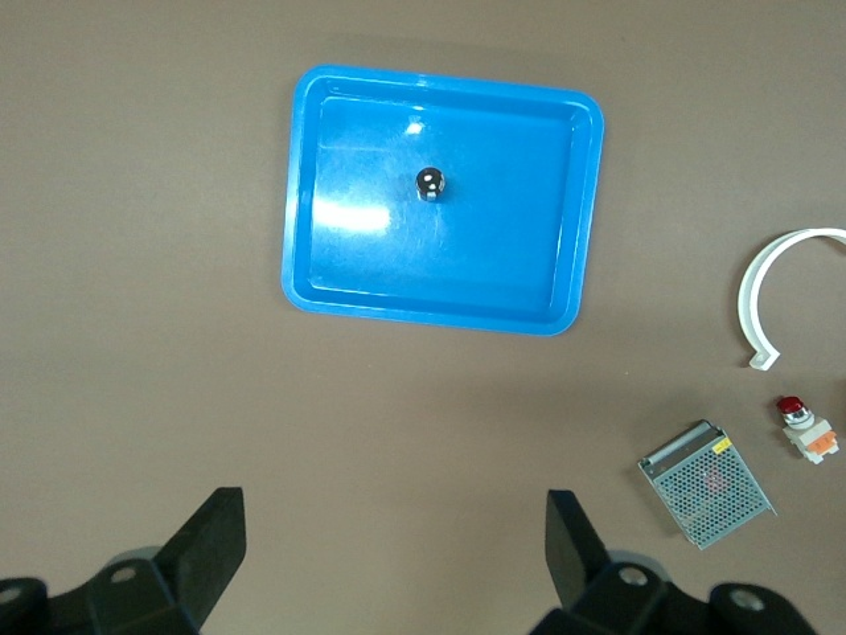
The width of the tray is 33.6 cm.
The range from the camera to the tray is 59.0 cm.
